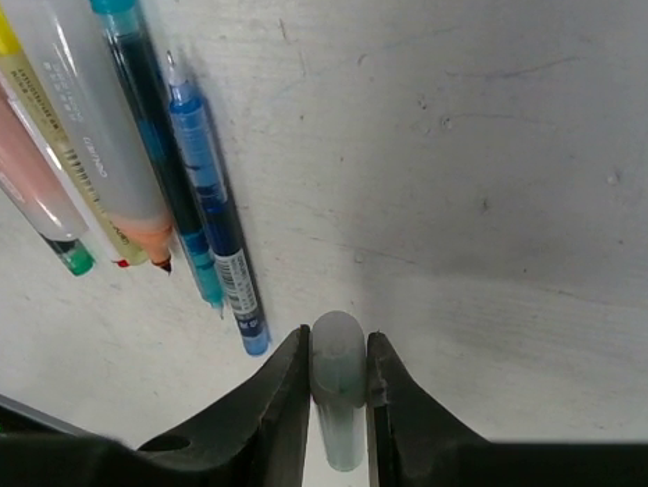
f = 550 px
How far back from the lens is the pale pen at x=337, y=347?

129 millimeters

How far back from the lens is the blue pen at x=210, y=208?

168 millimeters

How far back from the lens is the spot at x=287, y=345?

133 millimeters

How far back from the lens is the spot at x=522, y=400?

174 millimeters

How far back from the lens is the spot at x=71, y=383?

400 millimeters

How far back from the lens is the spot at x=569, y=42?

99 millimeters

